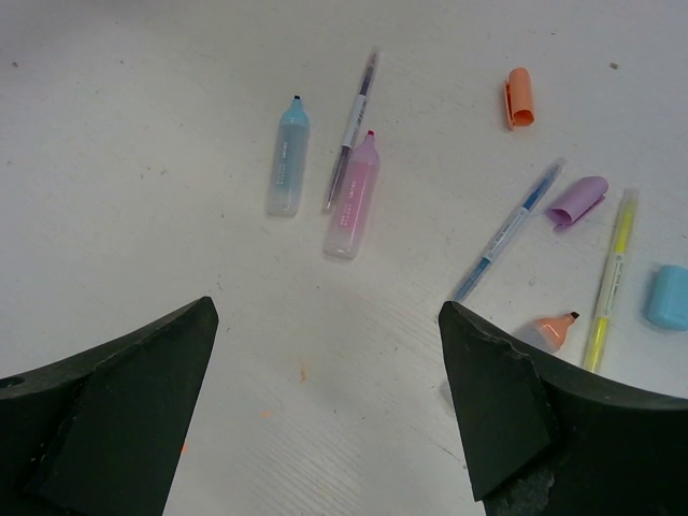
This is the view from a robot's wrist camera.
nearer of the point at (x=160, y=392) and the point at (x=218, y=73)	the point at (x=160, y=392)
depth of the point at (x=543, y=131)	326 mm
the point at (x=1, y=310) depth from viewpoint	325 mm
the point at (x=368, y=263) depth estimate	309 mm
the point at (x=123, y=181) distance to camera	347 mm
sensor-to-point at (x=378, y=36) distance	364 mm
